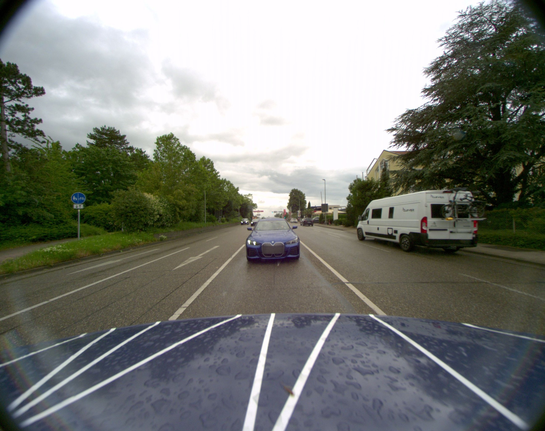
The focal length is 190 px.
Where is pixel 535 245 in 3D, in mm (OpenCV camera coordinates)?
(10212, 1093, 7467)

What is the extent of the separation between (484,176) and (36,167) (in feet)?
111

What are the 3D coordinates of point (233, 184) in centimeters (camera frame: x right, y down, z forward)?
(-1063, -882, 5069)

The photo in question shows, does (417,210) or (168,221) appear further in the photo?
(168,221)

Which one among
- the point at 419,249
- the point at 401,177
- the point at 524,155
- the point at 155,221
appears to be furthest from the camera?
the point at 401,177

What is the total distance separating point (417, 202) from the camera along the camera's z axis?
7447mm

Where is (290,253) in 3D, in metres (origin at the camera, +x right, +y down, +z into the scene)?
(0.58, 1.21, 6.43)

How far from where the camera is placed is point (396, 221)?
858 centimetres

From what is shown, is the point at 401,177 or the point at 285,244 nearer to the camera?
the point at 285,244

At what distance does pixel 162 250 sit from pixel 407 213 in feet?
40.9

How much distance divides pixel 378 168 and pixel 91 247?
4558cm

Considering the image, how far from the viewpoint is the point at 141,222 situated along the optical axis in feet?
43.9

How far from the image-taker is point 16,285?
19.0 feet

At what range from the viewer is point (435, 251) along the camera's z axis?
6449 mm

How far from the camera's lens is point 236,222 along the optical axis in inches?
1951

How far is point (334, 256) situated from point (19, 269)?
1085 cm

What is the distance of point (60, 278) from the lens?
5988 mm

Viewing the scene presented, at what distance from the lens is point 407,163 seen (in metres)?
15.7

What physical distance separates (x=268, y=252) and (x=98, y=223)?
89.9 ft

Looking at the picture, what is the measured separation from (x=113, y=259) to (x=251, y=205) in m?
68.3

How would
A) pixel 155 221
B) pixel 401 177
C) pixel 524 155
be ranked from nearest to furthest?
1. pixel 524 155
2. pixel 155 221
3. pixel 401 177

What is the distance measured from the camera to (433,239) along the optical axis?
654cm
